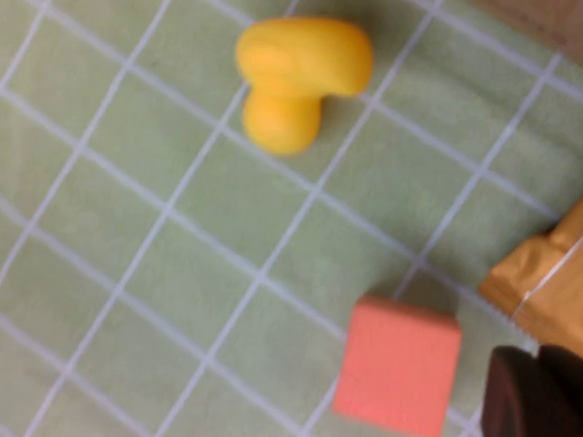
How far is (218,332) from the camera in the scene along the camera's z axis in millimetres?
234

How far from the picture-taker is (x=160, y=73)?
0.789ft

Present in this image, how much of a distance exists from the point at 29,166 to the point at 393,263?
0.156 metres

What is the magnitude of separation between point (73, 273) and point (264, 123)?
10.4 centimetres

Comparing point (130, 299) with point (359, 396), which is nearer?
point (359, 396)

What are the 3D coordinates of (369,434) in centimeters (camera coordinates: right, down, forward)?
(2.9, 8.2, 22.2)

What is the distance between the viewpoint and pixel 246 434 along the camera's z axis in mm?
230

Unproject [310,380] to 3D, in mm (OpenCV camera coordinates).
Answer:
(8, 62, 226)

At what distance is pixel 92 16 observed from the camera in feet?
0.810

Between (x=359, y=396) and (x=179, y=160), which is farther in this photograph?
(x=179, y=160)

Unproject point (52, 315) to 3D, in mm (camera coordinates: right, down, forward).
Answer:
(-99, 41, 247)

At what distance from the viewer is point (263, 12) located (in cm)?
23.3

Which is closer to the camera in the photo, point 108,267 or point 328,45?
point 328,45

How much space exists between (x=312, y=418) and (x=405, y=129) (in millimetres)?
116

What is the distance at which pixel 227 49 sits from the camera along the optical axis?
0.772ft

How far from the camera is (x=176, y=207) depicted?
23.8cm

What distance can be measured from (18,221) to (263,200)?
0.106 meters

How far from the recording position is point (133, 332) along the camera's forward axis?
24.0 centimetres

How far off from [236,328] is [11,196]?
112mm

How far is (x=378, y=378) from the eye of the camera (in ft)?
0.624

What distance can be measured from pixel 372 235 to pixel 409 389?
0.196ft
